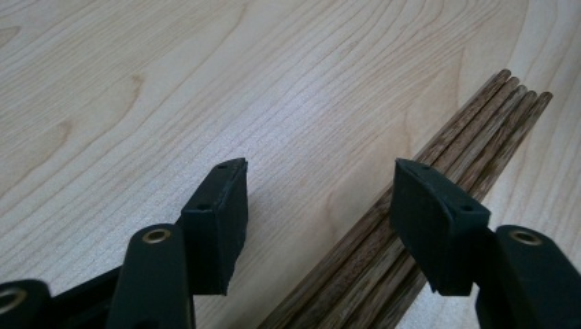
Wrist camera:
### I need to know: is the surface at (136, 28) nearer the camera than the surface at (380, 236) is?
no

### Distance from the chopsticks at (444, 165) to the surface at (136, 28) (centimetres)? Leave out the unit.
15

### Which object lies further away from the lens, the surface at (156, 239) or the surface at (440, 25)?
surface at (440, 25)

